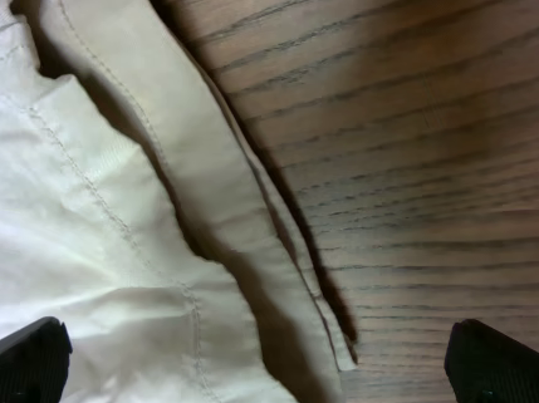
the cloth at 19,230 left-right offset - 97 mm to the left
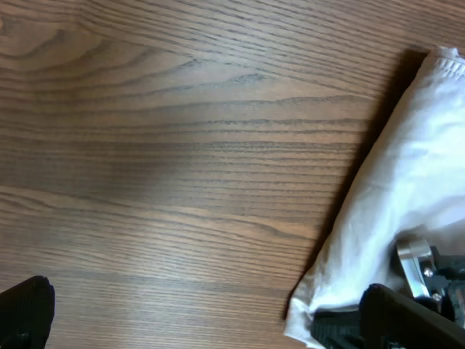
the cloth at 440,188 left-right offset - 195 mm to the right
